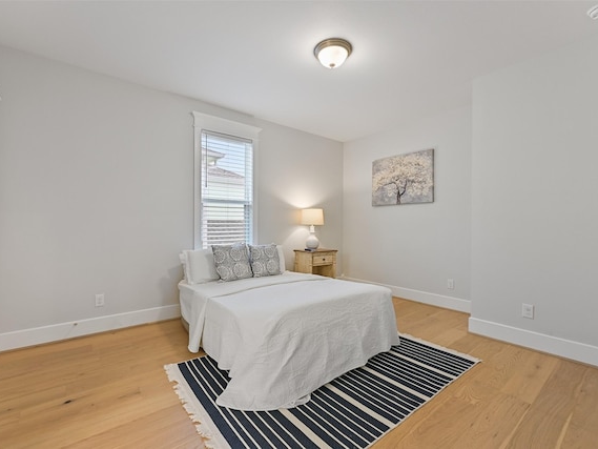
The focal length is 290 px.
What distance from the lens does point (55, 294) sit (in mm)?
2538

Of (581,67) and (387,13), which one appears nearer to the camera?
(387,13)

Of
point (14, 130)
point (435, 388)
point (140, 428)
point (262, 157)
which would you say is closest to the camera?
point (140, 428)

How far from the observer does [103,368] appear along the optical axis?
2094 millimetres

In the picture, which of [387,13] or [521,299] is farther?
[521,299]

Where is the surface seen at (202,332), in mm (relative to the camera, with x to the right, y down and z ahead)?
(-823, 917, 2384)

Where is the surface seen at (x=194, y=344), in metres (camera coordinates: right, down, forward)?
(-0.88, 1.01, 2.37)

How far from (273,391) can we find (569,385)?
79.9 inches

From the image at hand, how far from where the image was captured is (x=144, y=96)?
9.96 ft

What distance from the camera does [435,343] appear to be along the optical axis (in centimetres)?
272

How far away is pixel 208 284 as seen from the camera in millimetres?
2776

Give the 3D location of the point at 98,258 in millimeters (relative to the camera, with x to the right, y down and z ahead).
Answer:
(-2000, 335, 2759)

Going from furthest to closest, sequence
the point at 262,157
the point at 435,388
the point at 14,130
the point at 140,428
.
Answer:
the point at 262,157
the point at 14,130
the point at 435,388
the point at 140,428

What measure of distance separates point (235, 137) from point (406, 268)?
10.0ft

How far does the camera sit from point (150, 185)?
308 centimetres

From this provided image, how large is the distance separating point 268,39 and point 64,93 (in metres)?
2.00

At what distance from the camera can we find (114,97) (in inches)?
112

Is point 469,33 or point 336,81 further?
point 336,81

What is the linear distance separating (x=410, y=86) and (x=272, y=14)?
1785 mm

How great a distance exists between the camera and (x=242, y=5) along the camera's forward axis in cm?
195

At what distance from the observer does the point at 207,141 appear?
351cm

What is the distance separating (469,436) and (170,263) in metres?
2.98

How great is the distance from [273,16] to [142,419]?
107 inches
